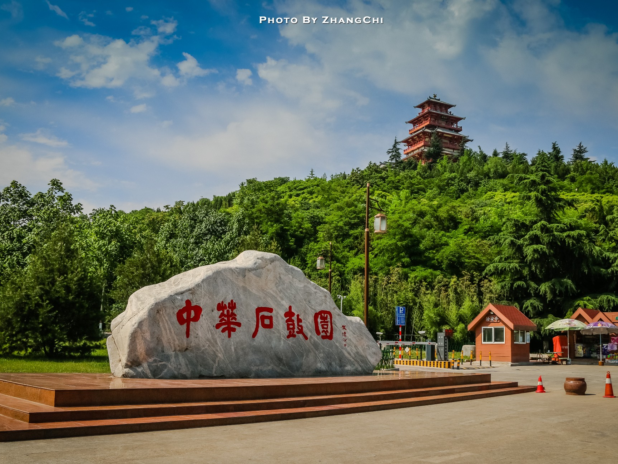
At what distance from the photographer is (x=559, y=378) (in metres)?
17.5

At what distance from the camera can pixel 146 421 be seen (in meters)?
6.69

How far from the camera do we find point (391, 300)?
32.3 m

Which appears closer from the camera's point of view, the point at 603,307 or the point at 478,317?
the point at 478,317

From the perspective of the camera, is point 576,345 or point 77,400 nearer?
point 77,400

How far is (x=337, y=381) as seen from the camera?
999cm

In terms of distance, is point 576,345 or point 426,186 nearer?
point 576,345

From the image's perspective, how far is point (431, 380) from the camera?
458 inches

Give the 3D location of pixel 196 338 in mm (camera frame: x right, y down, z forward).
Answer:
(-2105, 1991, 9741)

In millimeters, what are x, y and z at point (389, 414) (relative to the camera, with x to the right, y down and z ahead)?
(1358, 3080, 8845)

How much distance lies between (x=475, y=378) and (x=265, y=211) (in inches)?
1146

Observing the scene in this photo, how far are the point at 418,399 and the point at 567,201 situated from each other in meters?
30.1

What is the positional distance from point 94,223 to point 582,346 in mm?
29694

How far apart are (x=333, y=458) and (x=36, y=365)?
38.8 ft

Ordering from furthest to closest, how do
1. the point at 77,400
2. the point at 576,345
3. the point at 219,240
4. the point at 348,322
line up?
the point at 219,240, the point at 576,345, the point at 348,322, the point at 77,400

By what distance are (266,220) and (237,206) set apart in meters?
6.46

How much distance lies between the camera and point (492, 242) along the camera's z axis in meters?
35.4

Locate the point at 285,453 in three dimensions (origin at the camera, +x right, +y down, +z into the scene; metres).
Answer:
(-0.26, 2.38, 5.61)

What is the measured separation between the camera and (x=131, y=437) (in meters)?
6.15

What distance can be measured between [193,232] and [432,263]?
1722 cm

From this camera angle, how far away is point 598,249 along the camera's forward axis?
33.6 metres

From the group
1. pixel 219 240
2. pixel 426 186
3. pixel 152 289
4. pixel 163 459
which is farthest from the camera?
pixel 426 186

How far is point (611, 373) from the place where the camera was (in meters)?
19.8
